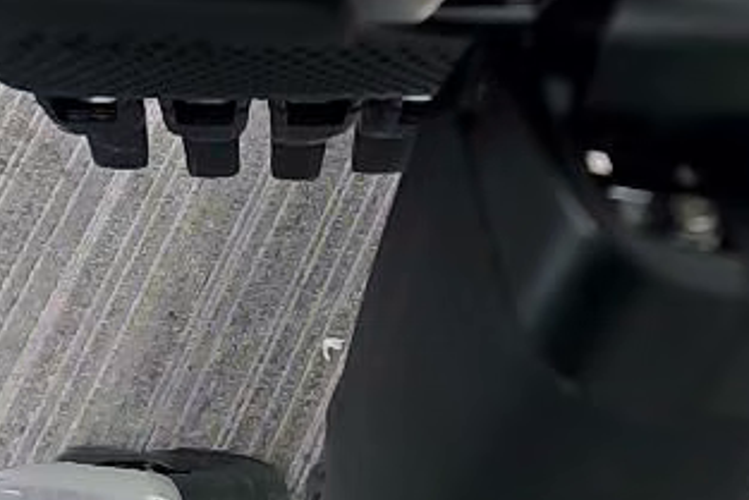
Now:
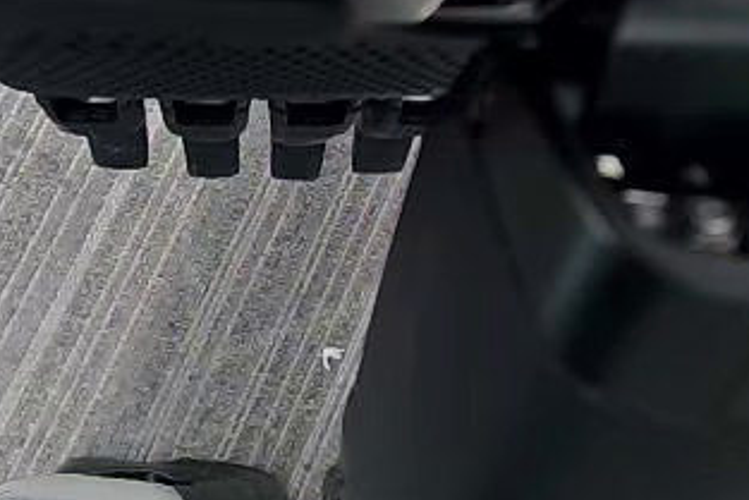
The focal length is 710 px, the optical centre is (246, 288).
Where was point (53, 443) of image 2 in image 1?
[54, 432]
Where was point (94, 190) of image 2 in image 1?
[95, 181]
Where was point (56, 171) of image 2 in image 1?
[57, 161]
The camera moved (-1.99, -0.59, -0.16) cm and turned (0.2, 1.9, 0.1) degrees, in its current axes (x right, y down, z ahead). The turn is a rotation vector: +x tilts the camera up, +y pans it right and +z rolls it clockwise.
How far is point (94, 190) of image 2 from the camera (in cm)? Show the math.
In image 1: (95, 181)
Lens distortion: small
Corrected for the turn = (95, 181) rotated by (-0.2, -1.9, -0.1) degrees = (70, 183)
Shift in x = 70 - 94 = -24 px
Pixels from centre = 70 - 246 = -176 px
Depth = (focal length · move right - pixels from centre · move ahead) / shift = (710 · (-1.99) - (-176) · (-0.16)) / (-24) = (-1412.9 - 28.16) / (-24) = -1441.06 / (-24) = 60.0 cm
